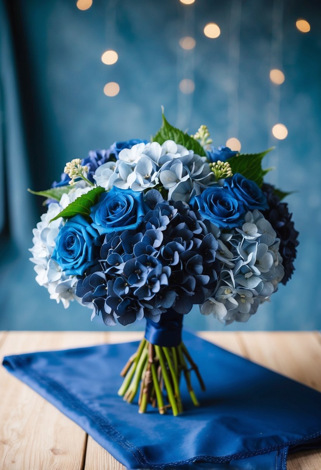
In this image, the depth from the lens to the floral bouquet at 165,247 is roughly 743 millimeters.
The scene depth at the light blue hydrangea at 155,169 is 792 millimeters.
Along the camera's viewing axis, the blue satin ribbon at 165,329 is 845 millimeters out.
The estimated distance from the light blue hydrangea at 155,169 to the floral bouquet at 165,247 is 99 millimeters.
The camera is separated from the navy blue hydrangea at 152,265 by 744 millimeters.
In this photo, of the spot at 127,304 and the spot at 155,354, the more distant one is the spot at 155,354.
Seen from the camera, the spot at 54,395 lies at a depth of 877 millimeters.
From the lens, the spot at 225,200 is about 782 millimeters away.
